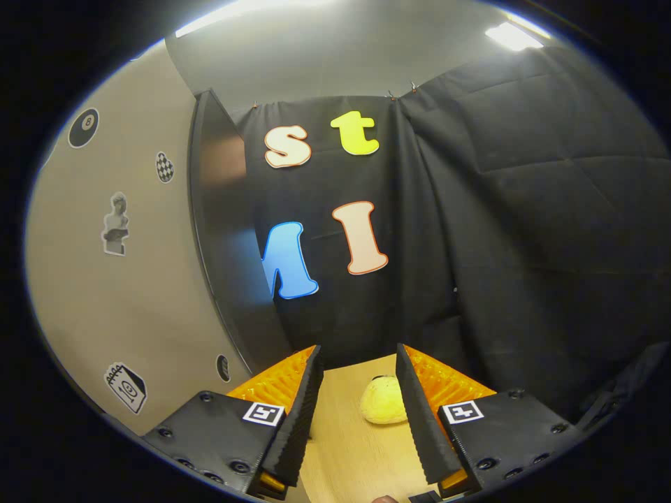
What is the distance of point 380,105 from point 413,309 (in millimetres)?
1143

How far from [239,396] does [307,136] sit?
3.238 ft

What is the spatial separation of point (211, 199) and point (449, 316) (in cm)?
92.6

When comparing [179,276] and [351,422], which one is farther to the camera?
[351,422]

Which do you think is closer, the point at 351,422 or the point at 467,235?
the point at 351,422

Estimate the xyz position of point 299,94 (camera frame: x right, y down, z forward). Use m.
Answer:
(-0.202, -0.874, 0.834)

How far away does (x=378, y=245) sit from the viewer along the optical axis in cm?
85.6

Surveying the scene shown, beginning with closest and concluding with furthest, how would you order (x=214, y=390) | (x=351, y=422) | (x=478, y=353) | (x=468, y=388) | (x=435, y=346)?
1. (x=468, y=388)
2. (x=214, y=390)
3. (x=351, y=422)
4. (x=478, y=353)
5. (x=435, y=346)

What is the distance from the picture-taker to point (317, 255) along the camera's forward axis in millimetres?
813

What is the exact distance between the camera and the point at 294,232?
31.08 inches

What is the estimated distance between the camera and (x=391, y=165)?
0.875m

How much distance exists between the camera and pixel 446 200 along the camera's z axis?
75.0 centimetres

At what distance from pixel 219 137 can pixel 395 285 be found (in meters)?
0.815

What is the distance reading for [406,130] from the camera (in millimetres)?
860

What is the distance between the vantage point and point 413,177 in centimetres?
83.5

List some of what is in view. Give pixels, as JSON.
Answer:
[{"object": "table", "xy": [345, 447]}]

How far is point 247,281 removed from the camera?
44.3 cm

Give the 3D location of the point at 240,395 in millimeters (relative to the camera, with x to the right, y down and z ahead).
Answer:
(-45, 72, 74)
